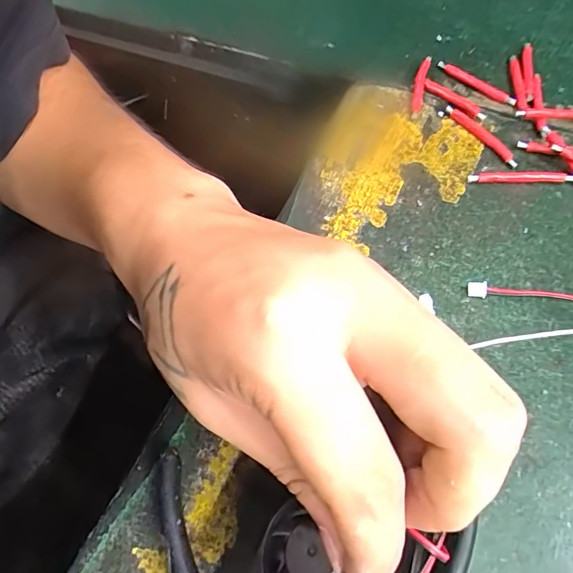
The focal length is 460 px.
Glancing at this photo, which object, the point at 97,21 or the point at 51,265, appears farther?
the point at 97,21

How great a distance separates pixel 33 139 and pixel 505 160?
26.2 centimetres

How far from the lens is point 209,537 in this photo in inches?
7.59

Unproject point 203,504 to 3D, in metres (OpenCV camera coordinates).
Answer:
(-0.036, 0.095, 0.198)

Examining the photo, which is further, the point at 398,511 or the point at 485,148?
the point at 485,148

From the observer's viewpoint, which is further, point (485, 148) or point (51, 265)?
point (51, 265)

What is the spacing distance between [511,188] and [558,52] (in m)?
0.141

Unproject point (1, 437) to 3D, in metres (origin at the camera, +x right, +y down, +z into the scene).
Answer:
(-0.180, 0.095, 0.288)

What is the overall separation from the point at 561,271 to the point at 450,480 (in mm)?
180

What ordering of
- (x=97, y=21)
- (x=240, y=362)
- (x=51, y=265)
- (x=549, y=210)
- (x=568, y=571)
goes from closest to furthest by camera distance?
(x=240, y=362)
(x=568, y=571)
(x=549, y=210)
(x=51, y=265)
(x=97, y=21)

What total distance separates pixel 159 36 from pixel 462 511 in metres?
0.409

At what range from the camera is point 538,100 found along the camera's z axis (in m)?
0.309

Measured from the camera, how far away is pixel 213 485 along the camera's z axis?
0.661ft

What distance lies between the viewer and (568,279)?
0.794 ft

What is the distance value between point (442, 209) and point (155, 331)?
7.54 inches

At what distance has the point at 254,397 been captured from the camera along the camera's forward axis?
111 mm

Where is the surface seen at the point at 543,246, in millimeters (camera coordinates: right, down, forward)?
(140, -22, 252)

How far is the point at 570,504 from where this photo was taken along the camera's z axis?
0.629 ft

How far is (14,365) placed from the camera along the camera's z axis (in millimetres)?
282

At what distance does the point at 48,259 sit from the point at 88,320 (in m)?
0.051

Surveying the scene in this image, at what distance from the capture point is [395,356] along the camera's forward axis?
108 mm

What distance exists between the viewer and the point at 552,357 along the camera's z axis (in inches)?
8.73

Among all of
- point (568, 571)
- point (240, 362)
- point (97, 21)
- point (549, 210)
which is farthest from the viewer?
point (97, 21)
